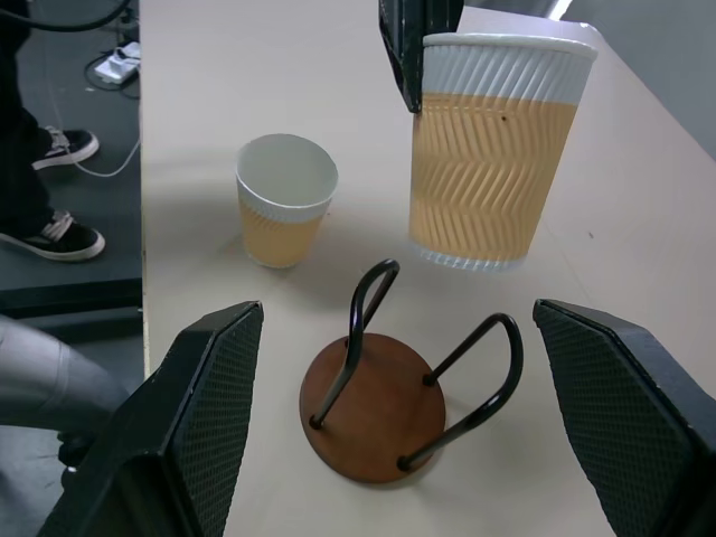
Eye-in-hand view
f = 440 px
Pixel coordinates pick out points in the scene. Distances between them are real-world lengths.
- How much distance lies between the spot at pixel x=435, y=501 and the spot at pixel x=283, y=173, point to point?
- The real-world distance between the spot at pixel x=435, y=501 and the spot at pixel x=283, y=173 is approximately 25.6 centimetres.
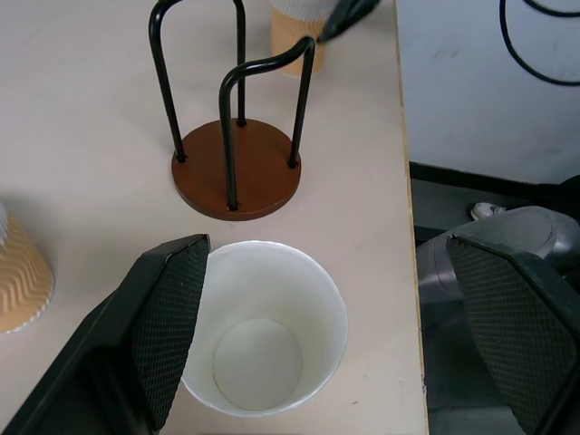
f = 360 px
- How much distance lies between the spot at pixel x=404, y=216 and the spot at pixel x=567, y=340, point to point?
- The real-world distance between the spot at pixel x=404, y=216 and the spot at pixel x=567, y=340 is approximately 23.6 centimetres.
